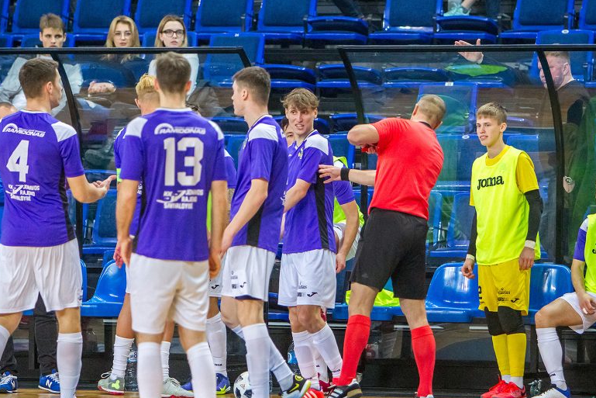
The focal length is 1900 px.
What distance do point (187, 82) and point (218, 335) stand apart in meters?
5.15

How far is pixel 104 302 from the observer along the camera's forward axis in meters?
15.3

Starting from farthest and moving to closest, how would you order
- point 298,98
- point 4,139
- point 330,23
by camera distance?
point 330,23, point 298,98, point 4,139

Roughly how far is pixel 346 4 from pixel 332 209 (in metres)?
10.7

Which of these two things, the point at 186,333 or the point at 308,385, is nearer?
the point at 186,333

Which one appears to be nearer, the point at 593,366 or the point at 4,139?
the point at 4,139

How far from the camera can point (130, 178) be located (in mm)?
8694

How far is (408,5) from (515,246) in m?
8.95

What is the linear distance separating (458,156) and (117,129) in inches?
110

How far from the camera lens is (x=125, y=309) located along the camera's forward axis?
44.6ft

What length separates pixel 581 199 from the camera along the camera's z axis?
1493cm

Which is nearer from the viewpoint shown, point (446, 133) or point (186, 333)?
point (186, 333)

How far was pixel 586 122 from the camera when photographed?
48.8ft

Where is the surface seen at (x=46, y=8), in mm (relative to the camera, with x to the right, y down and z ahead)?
(-3350, -2533, 25400)

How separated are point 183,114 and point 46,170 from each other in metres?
2.23

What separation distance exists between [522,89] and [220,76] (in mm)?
2394

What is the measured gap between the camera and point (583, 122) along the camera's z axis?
14.9 metres

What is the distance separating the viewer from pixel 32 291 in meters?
10.9

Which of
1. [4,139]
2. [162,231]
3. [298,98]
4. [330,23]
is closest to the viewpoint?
[162,231]

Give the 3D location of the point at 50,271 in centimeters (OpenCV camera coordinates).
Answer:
(-140, 41, 1079)

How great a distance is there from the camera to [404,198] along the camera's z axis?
40.1 ft

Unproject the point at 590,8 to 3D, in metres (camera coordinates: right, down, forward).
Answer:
(3.37, -2.19, 21.90)

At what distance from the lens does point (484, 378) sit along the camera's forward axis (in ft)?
49.5
